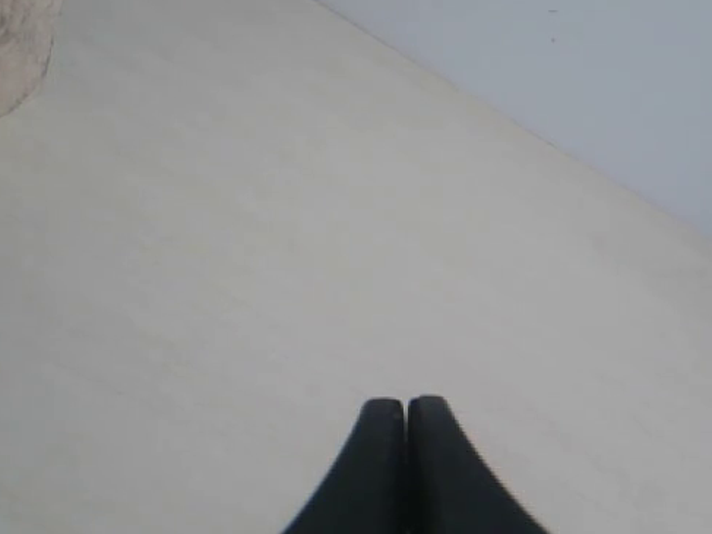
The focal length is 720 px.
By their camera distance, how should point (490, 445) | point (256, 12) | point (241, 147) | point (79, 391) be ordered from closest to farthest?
point (79, 391)
point (490, 445)
point (241, 147)
point (256, 12)

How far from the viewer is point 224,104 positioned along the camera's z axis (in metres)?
0.45

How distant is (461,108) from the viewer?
0.61 metres

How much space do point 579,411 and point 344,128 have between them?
243mm

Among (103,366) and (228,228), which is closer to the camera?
(103,366)

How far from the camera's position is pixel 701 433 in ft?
1.49

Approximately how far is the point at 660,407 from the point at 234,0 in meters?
0.42

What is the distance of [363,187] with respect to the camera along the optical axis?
1.520ft

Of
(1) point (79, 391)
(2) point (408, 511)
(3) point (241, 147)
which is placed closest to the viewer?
(2) point (408, 511)

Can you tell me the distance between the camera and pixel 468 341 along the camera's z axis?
16.02 inches

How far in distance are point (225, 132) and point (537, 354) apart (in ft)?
0.75

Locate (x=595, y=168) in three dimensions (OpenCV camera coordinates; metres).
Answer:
(0.221, -0.090, 0.654)

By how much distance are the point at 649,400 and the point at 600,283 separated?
10.1cm

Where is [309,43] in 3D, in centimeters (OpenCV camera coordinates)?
(-3.6, -17.4, 56.1)

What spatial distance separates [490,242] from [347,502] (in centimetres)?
41.8

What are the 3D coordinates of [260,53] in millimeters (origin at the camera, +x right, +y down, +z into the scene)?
(-67, -152, 516)

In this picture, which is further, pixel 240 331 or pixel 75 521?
pixel 240 331

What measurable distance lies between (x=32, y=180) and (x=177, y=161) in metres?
0.08

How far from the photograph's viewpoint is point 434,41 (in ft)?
2.00

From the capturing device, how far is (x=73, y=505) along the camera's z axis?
0.836 feet

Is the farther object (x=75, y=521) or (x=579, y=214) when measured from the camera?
(x=579, y=214)

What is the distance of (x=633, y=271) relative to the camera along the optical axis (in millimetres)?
562

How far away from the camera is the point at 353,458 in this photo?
9.6cm
